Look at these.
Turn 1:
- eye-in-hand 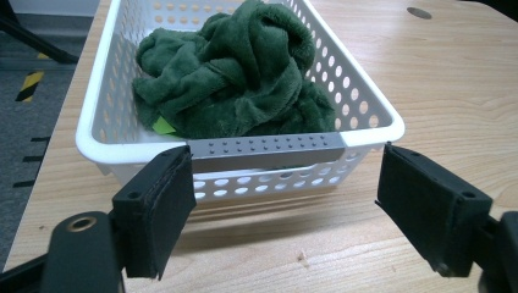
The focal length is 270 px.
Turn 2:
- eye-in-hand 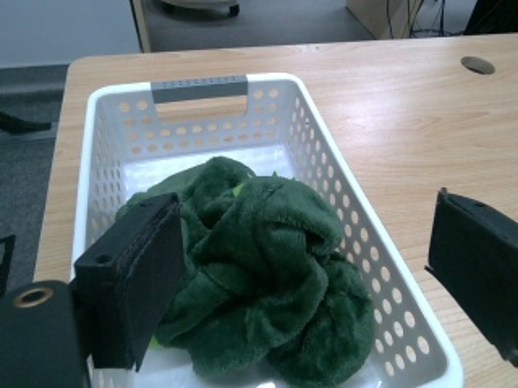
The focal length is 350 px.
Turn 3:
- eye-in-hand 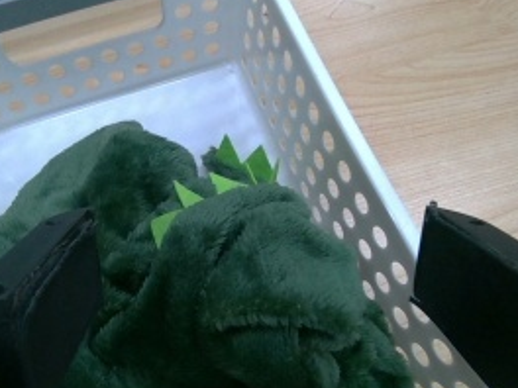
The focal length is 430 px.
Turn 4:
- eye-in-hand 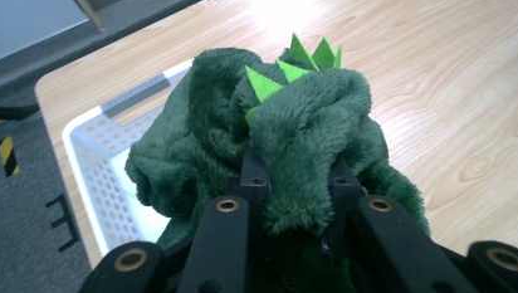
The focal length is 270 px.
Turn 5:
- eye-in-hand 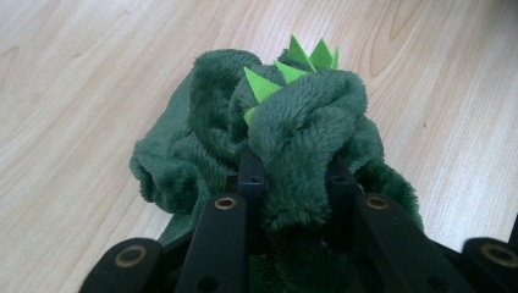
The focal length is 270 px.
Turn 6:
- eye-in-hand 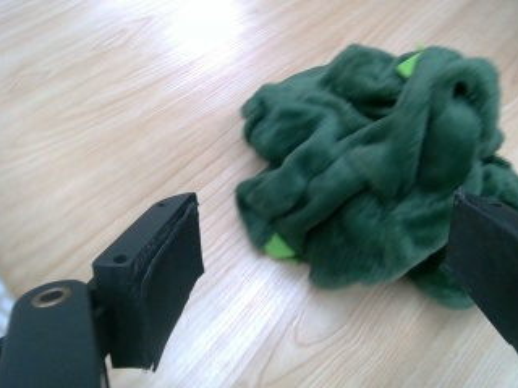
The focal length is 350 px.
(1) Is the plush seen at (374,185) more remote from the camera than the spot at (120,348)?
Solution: yes
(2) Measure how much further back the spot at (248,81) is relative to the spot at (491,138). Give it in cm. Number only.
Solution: 11.6
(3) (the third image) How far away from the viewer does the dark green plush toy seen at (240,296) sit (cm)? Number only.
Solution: 11.0
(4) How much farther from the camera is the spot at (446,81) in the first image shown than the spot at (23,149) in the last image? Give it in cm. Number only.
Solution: 9.4
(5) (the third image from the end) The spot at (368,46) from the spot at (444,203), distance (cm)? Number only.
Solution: 24.4
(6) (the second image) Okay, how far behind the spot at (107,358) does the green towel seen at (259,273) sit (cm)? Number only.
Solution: 12.7
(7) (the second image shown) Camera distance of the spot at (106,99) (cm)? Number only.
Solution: 27.7
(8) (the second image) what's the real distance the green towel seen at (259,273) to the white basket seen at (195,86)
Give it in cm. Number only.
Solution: 17.2
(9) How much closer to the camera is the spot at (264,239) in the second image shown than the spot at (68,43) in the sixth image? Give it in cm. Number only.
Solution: 12.8
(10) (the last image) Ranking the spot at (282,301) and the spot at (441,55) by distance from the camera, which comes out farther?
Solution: spot at (282,301)
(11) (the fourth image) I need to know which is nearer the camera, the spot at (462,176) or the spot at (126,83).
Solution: spot at (462,176)
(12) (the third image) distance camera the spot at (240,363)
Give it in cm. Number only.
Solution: 11.3
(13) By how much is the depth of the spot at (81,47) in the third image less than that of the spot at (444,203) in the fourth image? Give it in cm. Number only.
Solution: 10.0
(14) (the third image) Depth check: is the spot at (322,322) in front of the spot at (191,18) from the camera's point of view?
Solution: yes
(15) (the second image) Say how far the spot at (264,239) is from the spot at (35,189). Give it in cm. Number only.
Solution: 108.2
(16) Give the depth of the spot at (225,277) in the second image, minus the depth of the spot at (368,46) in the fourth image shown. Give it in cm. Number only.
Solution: -21.1
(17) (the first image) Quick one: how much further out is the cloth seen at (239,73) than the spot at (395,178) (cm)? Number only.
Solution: 10.1
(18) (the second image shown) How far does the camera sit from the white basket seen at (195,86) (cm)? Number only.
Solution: 29.0
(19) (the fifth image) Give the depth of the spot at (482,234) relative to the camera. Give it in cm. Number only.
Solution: 18.4
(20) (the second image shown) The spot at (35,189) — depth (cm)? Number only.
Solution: 104.3
